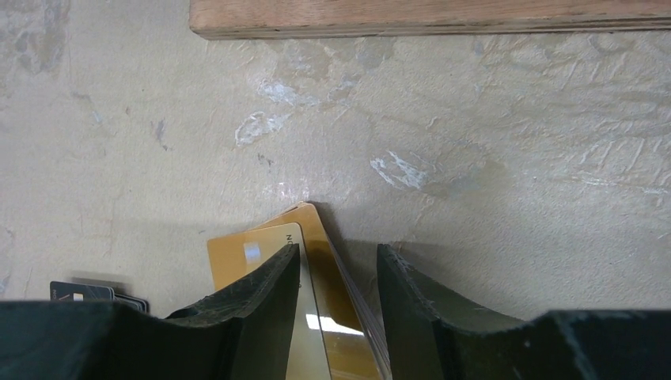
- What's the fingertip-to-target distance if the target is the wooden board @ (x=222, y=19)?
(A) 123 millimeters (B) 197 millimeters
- (A)
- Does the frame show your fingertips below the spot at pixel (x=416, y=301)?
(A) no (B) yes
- (A)
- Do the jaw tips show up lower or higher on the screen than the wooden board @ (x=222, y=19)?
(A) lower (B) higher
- (A)
